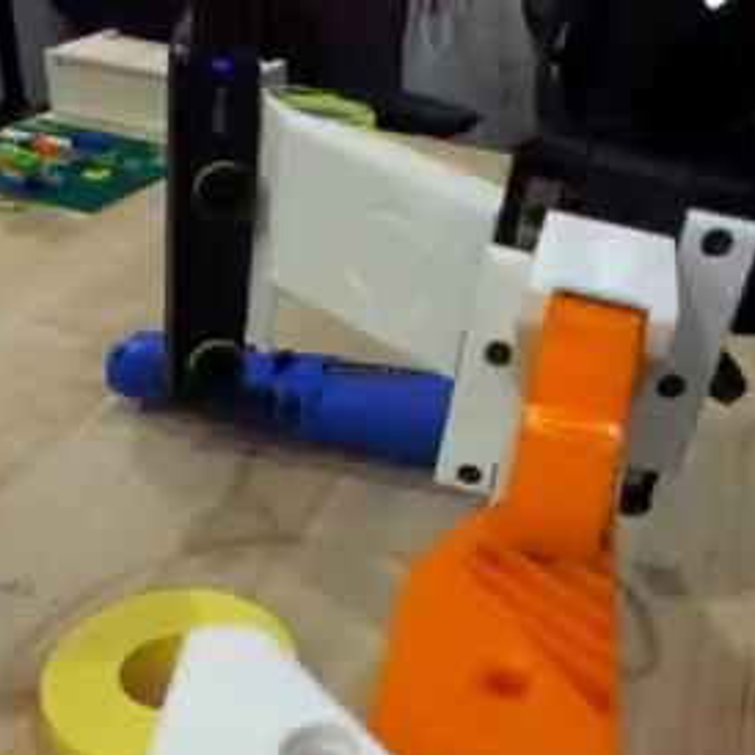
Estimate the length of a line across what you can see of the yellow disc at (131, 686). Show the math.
Physical span ~ 8.5 cm
Opposite edges: (55, 752), (232, 599)
Span in pixels = sqrt((232 - 55)**2 + (752 - 599)**2) = 234 px
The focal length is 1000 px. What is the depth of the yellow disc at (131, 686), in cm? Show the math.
Depth = focal length * physical span / span in pixels = 1000 * 8.5 / 234 = 36.3 cm
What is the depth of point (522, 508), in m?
0.190
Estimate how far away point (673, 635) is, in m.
0.419
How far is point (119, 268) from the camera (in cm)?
66.2
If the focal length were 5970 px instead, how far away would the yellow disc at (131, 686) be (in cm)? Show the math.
Depth = focal length * physical span / span in pixels = 5970 * 8.5 / 234 = 216.9 cm
